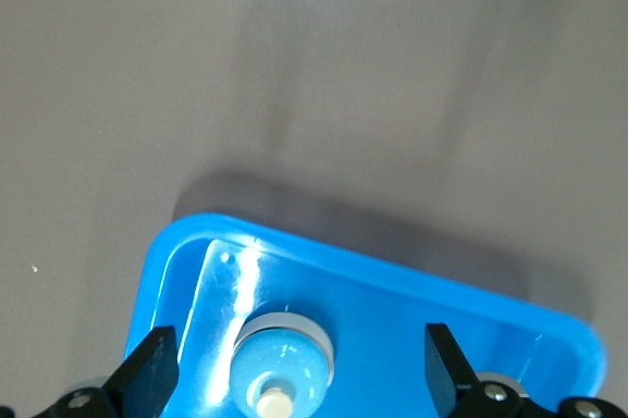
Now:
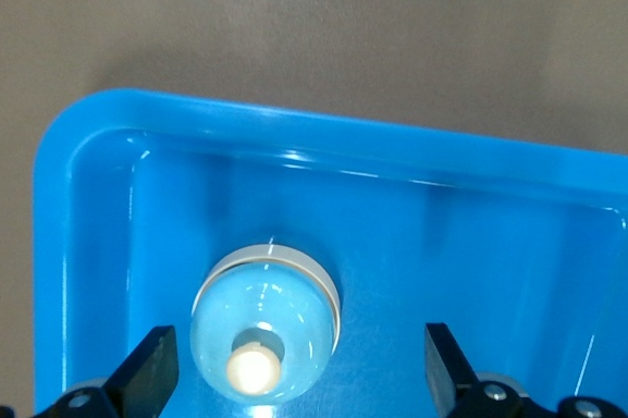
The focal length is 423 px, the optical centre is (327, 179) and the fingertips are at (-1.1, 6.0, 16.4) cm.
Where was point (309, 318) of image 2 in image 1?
[313, 370]
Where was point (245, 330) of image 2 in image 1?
[270, 379]
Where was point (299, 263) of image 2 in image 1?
[308, 330]
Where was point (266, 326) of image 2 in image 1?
[284, 376]
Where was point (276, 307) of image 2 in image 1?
[291, 363]
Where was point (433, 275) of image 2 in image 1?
[401, 345]
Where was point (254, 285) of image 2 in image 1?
[277, 346]
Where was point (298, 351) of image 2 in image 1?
[304, 393]
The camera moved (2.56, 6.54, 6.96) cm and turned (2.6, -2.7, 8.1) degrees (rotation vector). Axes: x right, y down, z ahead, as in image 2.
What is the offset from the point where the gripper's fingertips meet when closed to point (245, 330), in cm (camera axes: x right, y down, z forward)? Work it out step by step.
Match in image 1: (270, 379)
Lens distortion: small
With the camera's turn undone = (270, 379) rotated by (-2.6, 2.7, -8.1) degrees = (320, 407)
Shift in y = 407 - 330 = 77 px
Pixels from centre = 407 - 179 = 228 px
Depth = (focal length × move down - pixels from centre × move ahead) / shift = (423 × 6.54 - 228 × 6.96) / 77 = (2766.42 - 1586.88) / 77 = 1179.54 / 77 = 15.3 cm
Right of the camera = (x - centre x) × depth / focal length = (245 - 327) × 15.3 / 423 = -3.0 cm
Down from the camera = (y - centre y) × depth / focal length = (330 - 179) × 15.3 / 423 = 5.5 cm
Offset = (right, down, depth) - fingertips = (-3.0, 5.5, 15.3) - (-1.1, 6.0, 16.4) = (-1.9, -0.5, -1.1) cm
Between the fingers? yes
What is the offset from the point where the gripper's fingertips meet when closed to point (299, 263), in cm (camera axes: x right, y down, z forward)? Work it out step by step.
Match in image 1: (308, 330)
Lens distortion: small
With the camera's turn undone = (308, 330) rotated by (-2.6, 2.7, -8.1) degrees = (351, 352)
Shift in y = 352 - 263 = 89 px
Pixels from centre = 352 - 179 = 173 px
Depth = (focal length × move down - pixels from centre × move ahead) / shift = (423 × 6.54 - 173 × 6.96) / 89 = (2766.42 - 1204.08) / 89 = 1562.34 / 89 = 17.6 cm
Right of the camera = (x - centre x) × depth / focal length = (299 - 327) × 17.6 / 423 = -1.2 cm
Down from the camera = (y - centre y) × depth / focal length = (263 - 179) × 17.6 / 423 = 3.5 cm
Offset = (right, down, depth) - fingertips = (-1.2, 3.5, 17.6) - (-1.1, 6.0, 16.4) = (-0.1, -2.5, 1.2) cm
Between the fingers? no
